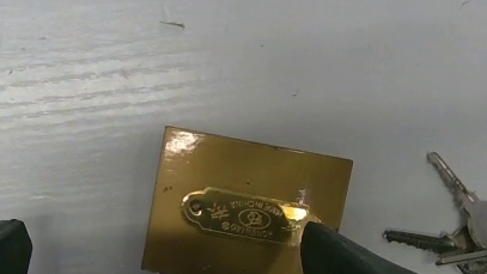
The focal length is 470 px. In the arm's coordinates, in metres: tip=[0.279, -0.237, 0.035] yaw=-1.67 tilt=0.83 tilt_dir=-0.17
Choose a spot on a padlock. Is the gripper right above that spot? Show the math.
Padlock: at (247, 208)
Spot straight below the gripper: (162, 223)
Offset right in the image ~ 0.029 m
Offset up in the image ~ 0.006 m
Image right, in the arm's axes = (cos(yaw), sin(yaw)) = (cos(-1.67), sin(-1.67)) = (-0.099, -0.995)
Image up, in the arm's axes = (-sin(yaw), cos(yaw)) = (0.995, -0.099)
Move = offset right * image right + offset up * image up = 0.029 * (-0.099, -0.995) + 0.006 * (0.995, -0.099) = (0.003, -0.029) m
New position = tip + move = (0.279, -0.237) + (0.003, -0.029) = (0.282, -0.266) m
Length of the move = sqrt(0.003**2 + (-0.029)**2) = 0.029 m
Lined up (within 0.02 m)? 0.029 >= 0.02, so no
